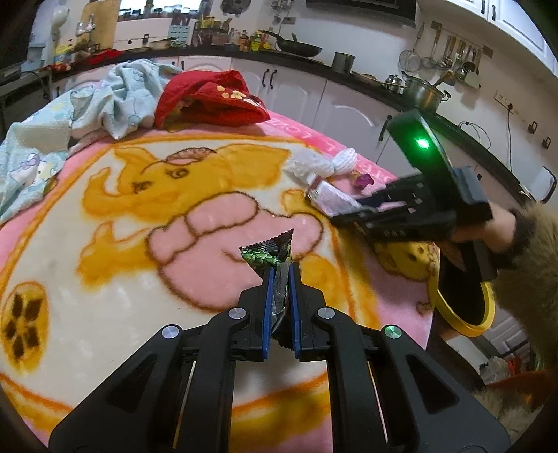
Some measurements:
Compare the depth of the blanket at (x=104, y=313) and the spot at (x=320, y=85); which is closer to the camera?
the blanket at (x=104, y=313)
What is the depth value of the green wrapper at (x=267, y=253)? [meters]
0.124m
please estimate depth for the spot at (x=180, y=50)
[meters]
0.921m
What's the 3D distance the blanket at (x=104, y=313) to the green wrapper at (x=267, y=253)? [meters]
0.140m
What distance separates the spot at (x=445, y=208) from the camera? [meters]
0.139m
